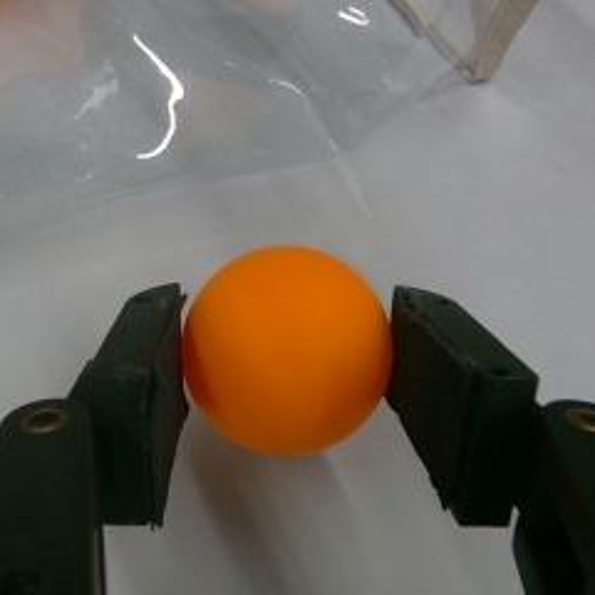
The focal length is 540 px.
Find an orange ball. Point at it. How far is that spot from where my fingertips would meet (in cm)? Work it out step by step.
Where the fingertips would meet: at (284, 328), depth ≈ 11.2 cm
Orange ball: at (288, 338), depth ≈ 7.6 cm
Ahead = object depth - fingertip depth = 7.6 - 11.2 = -3.6 cm
Right of the fingertips ≈ -0.2 cm
Down from the fingertips ≈ -0.1 cm
Distance = √(ahead² + right² + down²) = √((-3.6)² + (-0.2)² + (-0.1)²) = 3.6 cm
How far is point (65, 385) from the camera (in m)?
0.127
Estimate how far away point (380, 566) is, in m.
0.119
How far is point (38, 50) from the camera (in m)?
0.172
